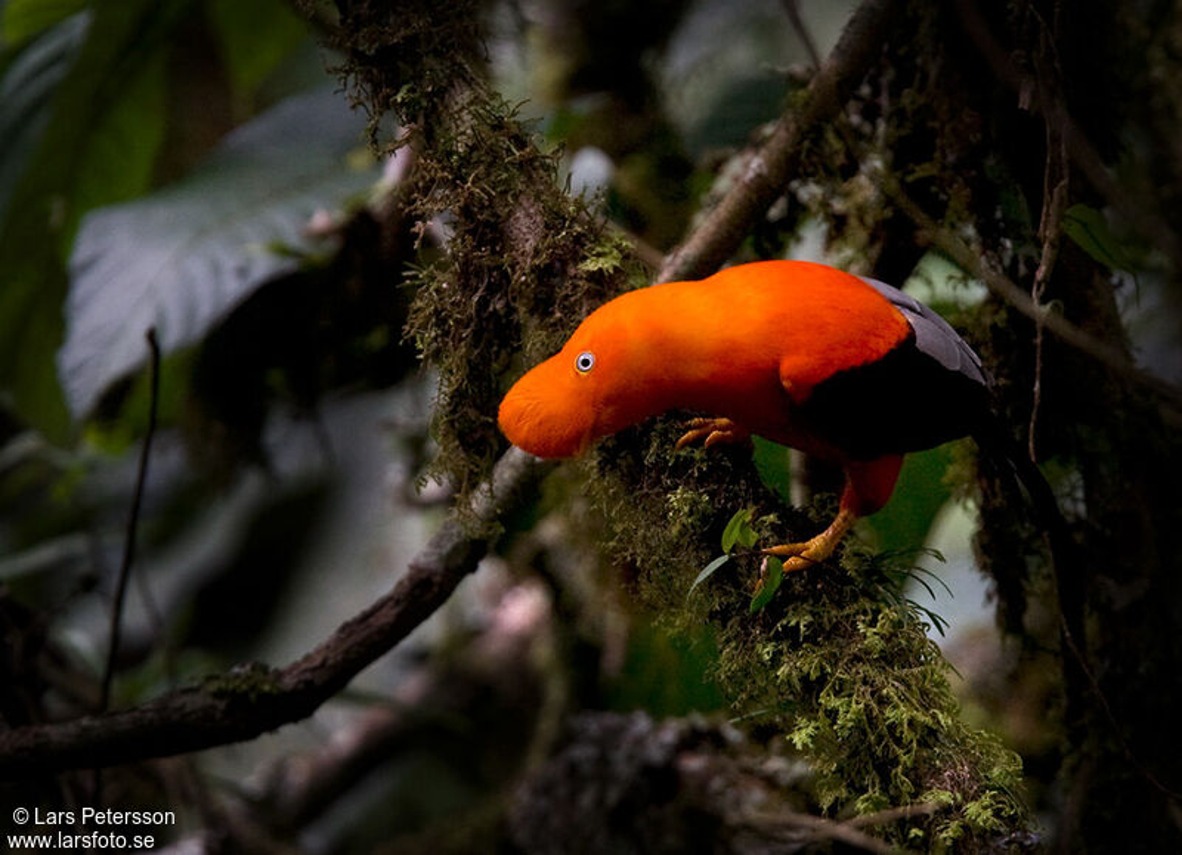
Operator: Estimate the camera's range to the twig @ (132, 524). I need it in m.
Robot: Looks like 0.930 meters.
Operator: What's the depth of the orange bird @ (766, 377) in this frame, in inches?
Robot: That's 26.9 inches.
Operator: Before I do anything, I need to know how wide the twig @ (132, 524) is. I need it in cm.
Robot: roughly 0.6 centimeters
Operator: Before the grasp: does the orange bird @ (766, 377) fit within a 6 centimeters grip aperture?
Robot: No
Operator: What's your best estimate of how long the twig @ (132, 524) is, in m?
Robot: That's around 0.240 meters.
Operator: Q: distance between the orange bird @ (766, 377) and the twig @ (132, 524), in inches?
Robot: I get 17.4 inches.
